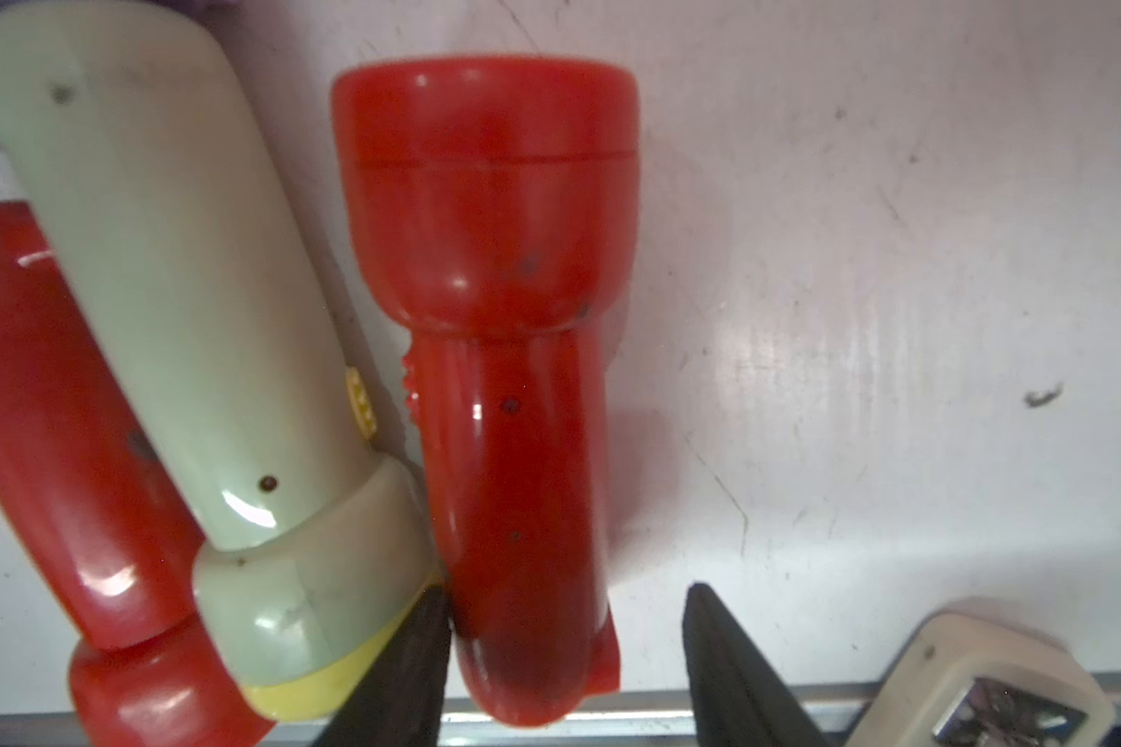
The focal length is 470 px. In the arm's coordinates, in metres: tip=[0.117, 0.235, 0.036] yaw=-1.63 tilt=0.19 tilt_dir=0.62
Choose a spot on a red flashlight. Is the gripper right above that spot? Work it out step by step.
Red flashlight: at (30, 398)
Going straight down, the gripper lands at: (573, 610)
Gap right in the image ~ -0.108 m
Gap up in the image ~ 0.040 m
Image right, in the arm's axes = (cos(yaw), sin(yaw)) = (cos(-1.63), sin(-1.63)) = (-0.059, -0.998)
Image up, in the arm's axes = (-sin(yaw), cos(yaw)) = (0.998, -0.059)
Move = gap right * image right + gap up * image up = -0.108 * (-0.059, -0.998) + 0.040 * (0.998, -0.059) = (0.046, 0.105) m
Goal = tip + move = (0.117, 0.235) + (0.046, 0.105) = (0.163, 0.340) m
Distance to move = sqrt(0.046**2 + 0.105**2) = 0.115 m
Lined up (within 0.02 m)? 0.115 >= 0.02, so no
